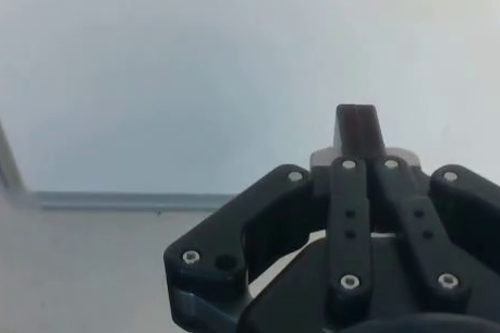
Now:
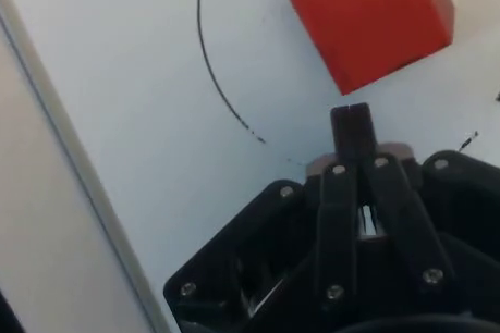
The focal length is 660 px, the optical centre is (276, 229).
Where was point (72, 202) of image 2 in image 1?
out of view
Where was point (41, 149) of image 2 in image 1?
out of view
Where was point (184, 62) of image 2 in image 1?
out of view
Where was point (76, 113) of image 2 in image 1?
out of view
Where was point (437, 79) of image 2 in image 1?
out of view
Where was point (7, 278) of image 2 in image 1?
out of view
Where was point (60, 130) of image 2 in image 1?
out of view
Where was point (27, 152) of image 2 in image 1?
out of view
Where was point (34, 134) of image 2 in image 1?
out of view
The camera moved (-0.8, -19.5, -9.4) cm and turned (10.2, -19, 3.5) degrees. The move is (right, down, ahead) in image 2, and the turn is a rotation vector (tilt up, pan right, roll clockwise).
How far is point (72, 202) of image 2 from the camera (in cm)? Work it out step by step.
Match in image 1: out of view, so can't triangulate
Depth by eye ≈ 42.6 cm
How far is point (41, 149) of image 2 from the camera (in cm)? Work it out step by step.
Match in image 1: out of view, so can't triangulate
Depth by eye ≈ 40.6 cm
